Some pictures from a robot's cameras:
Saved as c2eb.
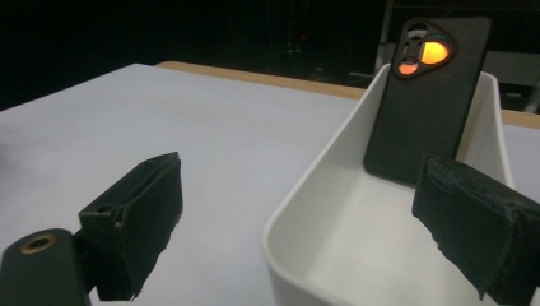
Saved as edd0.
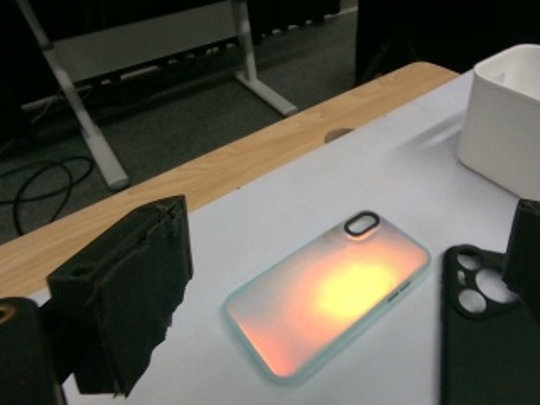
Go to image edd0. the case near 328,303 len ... 144 mm
